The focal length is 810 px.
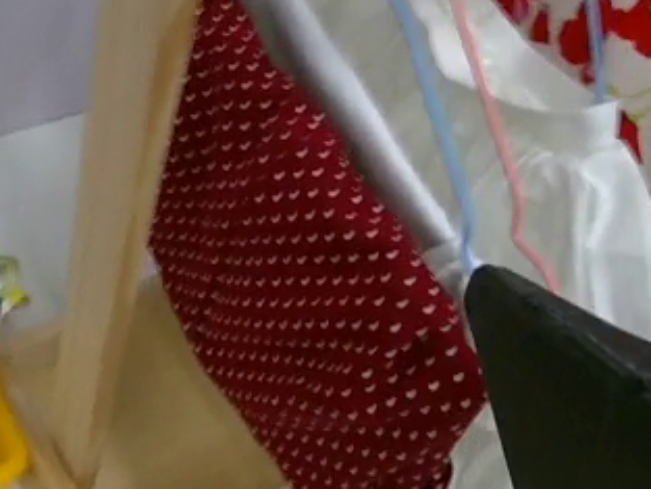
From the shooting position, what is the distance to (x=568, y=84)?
1.494 ft

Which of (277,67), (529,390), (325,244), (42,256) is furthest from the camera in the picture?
(42,256)

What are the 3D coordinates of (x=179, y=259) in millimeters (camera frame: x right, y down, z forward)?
(-98, 10, 542)

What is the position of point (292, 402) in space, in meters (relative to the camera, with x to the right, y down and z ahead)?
(-0.020, 0.088, 0.465)

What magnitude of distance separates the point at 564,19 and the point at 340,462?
1.006ft

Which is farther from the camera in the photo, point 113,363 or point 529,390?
point 113,363

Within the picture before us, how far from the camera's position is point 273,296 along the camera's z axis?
459 millimetres

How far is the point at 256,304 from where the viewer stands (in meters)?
0.472

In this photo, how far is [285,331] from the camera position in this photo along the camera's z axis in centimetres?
45.7

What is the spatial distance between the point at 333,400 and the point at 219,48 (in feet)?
0.693

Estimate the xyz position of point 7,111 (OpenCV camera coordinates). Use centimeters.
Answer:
(-34.7, -14.4, 84.8)

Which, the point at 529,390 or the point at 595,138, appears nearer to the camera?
the point at 529,390

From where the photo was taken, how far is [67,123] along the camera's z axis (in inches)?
34.59

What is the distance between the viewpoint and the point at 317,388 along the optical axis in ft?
1.458

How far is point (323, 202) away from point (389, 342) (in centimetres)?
7.9

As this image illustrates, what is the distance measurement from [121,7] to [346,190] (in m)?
0.173

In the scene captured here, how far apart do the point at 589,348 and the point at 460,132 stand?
1.174 ft

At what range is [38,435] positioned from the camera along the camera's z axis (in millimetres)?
594

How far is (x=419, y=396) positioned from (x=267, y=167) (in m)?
0.145

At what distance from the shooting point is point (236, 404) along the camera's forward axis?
52.1 cm

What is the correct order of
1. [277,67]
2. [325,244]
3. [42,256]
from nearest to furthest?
1. [325,244]
2. [277,67]
3. [42,256]

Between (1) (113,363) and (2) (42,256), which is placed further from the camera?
(2) (42,256)

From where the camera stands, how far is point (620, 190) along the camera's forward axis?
43.0 cm
